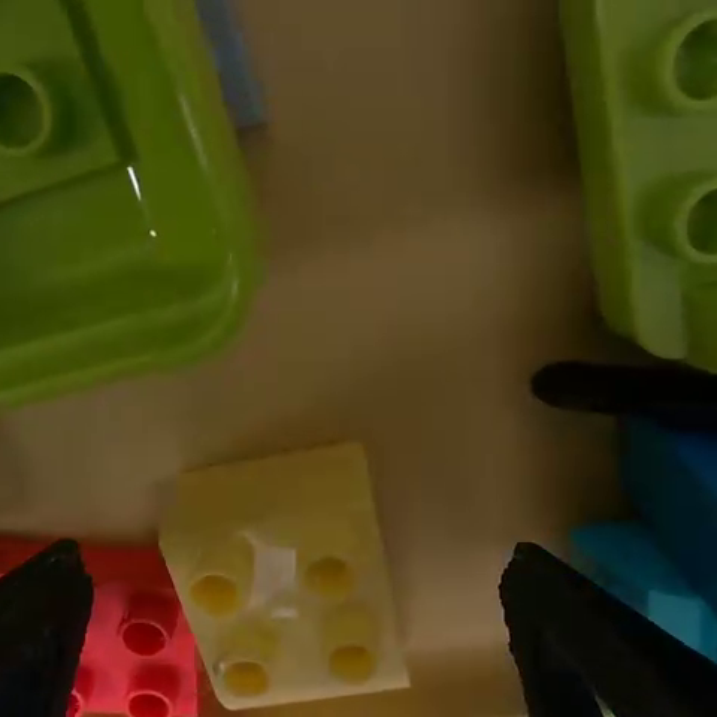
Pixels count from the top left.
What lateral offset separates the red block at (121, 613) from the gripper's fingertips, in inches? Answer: left 1.2 inches
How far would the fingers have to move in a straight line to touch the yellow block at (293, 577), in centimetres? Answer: 0.6 centimetres
